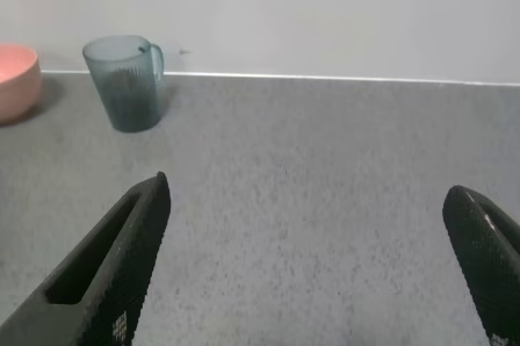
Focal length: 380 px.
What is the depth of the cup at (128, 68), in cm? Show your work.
Physical span ≈ 12.9 cm
Edges: (115, 36), (152, 127)
Span in the image = √((152 − 115)² + (127 − 36)²) = 98 px
Depth = focal length × physical span / span in the image = 380 × 12.9 / 98 = 50.0 cm
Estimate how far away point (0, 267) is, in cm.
36.9
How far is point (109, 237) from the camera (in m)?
0.095
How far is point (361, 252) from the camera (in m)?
0.394
